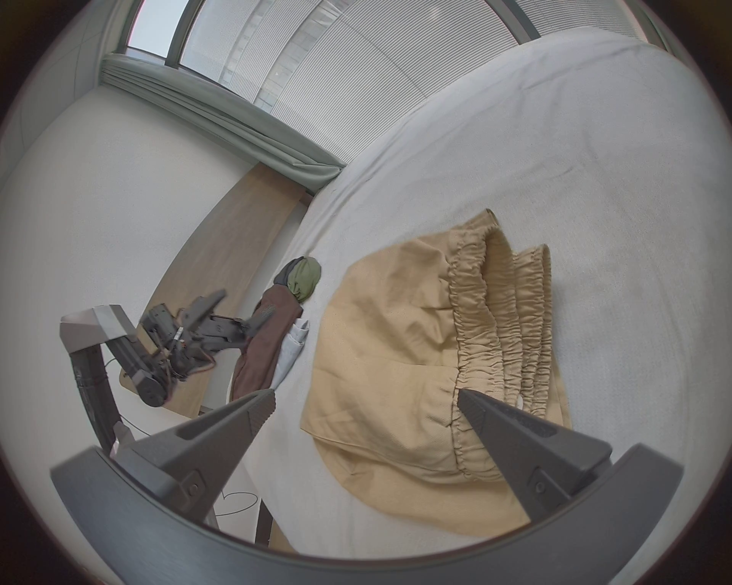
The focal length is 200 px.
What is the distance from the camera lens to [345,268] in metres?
0.371

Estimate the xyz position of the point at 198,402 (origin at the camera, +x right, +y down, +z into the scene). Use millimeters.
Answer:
(-700, 460, 605)

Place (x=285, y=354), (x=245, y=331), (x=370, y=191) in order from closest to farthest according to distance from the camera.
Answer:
1. (x=245, y=331)
2. (x=285, y=354)
3. (x=370, y=191)

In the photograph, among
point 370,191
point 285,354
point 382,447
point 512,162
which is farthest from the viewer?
point 370,191

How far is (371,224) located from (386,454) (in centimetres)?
36.6

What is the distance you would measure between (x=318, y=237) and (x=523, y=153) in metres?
0.576

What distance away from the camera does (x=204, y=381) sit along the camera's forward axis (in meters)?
0.653

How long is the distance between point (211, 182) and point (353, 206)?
1.070 m

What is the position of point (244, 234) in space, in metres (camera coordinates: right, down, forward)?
(-0.664, -0.325, 0.960)

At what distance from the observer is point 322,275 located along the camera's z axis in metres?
0.455

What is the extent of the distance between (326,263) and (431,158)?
0.326 metres

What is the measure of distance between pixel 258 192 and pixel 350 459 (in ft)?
4.501

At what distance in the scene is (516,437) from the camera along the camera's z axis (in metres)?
0.047

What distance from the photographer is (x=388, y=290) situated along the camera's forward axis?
18.8 cm

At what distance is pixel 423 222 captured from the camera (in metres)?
0.257

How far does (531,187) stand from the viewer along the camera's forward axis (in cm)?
14.8

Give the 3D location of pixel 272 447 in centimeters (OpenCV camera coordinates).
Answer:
(-16.5, 27.3, 27.5)

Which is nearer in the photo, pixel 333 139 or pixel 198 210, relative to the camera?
pixel 198 210

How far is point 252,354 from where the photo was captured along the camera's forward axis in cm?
43.9

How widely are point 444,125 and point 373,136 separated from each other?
85.4 centimetres

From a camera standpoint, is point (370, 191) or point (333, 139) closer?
point (370, 191)

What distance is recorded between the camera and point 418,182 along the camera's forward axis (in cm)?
32.1

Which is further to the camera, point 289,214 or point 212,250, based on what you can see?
point 289,214
